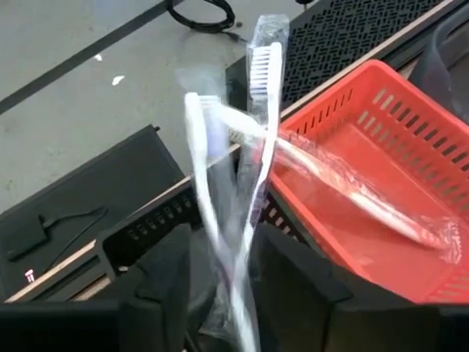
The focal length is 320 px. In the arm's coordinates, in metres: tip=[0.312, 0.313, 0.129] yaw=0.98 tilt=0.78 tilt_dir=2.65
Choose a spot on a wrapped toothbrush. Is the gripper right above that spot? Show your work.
Wrapped toothbrush: pixel (219, 215)
Spot straight below the gripper: (224, 267)
Gap right in the image ~ -0.002 m
Gap up in the image ~ 0.028 m
Image right, in the arm's axes = (cos(yaw), sin(yaw)) = (cos(0.98), sin(0.98)) = (0.557, 0.830)
Image up, in the arm's axes = (-sin(yaw), cos(yaw)) = (-0.830, 0.557)
Move = gap right * image right + gap up * image up = -0.002 * (0.557, 0.830) + 0.028 * (-0.830, 0.557) = (-0.024, 0.014) m
Goal = tip + move = (0.312, 0.313) + (-0.024, 0.014) = (0.288, 0.327) m
Length of the move = sqrt((-0.024)**2 + 0.014**2) = 0.028 m
Lined up (within 0.02 m)? 0.028 >= 0.02, so no
